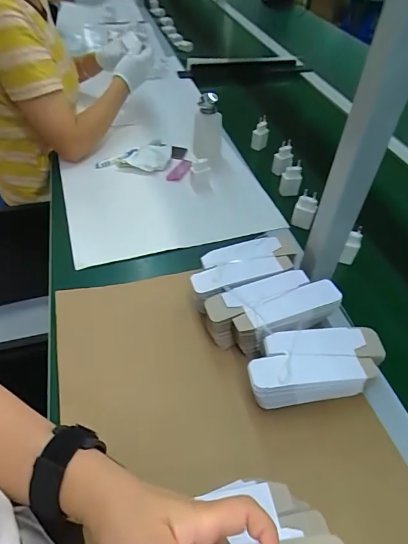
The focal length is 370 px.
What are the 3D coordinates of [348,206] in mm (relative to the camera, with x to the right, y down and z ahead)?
(200, -91, 515)

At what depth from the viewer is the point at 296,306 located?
0.506 meters

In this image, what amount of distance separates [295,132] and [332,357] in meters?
1.363

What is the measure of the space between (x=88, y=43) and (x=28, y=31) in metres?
0.928

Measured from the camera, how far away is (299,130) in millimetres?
1597

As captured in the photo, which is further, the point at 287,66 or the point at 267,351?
the point at 287,66

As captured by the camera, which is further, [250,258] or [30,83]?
[30,83]

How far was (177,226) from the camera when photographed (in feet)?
2.886

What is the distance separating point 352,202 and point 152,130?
0.724 metres

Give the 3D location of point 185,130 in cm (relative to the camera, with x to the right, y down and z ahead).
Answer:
(-6.2, -48.4, 127.1)

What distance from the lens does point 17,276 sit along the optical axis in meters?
1.022

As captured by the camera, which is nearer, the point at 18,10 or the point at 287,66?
the point at 18,10

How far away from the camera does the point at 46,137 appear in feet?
2.783

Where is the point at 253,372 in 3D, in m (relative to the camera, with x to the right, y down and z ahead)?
(0.059, 0.120, 0.445)

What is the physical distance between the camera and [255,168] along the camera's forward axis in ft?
3.495

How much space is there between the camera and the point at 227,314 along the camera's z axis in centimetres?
51.1

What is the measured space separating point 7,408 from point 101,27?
1826 millimetres

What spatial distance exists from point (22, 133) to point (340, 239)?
2.382 ft

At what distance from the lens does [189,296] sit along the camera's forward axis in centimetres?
60.2

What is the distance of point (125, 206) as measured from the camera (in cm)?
88.0

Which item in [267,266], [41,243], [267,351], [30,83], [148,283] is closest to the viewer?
[267,351]

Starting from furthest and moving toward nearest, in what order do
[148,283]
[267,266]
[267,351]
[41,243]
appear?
[41,243], [148,283], [267,266], [267,351]

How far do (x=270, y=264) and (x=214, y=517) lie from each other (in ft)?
1.220
